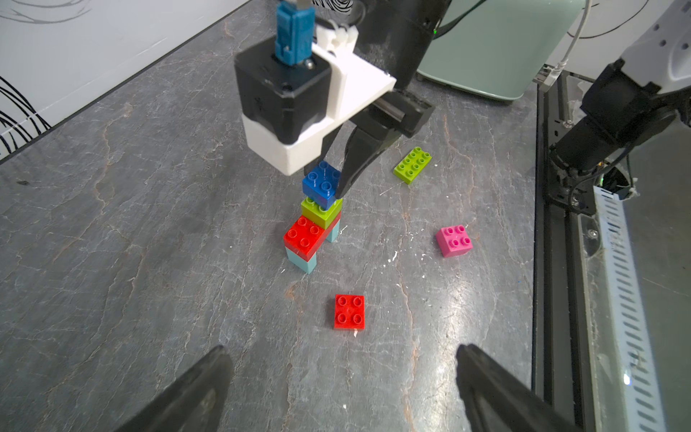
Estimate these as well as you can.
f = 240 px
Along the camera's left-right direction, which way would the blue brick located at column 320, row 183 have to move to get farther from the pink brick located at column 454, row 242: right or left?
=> left
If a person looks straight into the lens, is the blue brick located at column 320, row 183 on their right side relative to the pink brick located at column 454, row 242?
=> yes
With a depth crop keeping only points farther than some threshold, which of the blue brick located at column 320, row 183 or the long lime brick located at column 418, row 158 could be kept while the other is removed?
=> the long lime brick
